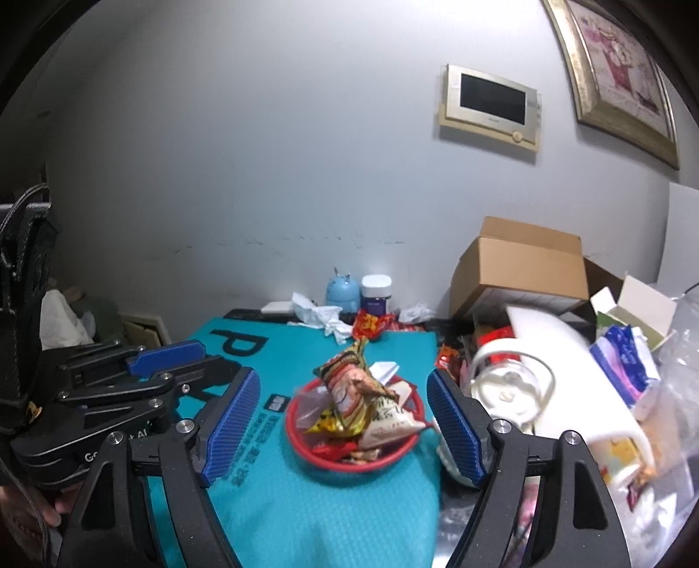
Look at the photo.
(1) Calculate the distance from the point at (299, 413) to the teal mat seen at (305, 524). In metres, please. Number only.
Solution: 0.152
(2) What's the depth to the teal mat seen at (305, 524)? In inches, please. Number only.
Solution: 8.9
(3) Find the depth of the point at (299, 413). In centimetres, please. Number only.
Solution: 33.4
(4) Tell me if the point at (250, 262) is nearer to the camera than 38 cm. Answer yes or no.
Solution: no
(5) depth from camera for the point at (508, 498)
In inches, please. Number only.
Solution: 1.8
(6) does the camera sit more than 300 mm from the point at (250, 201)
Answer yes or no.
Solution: yes
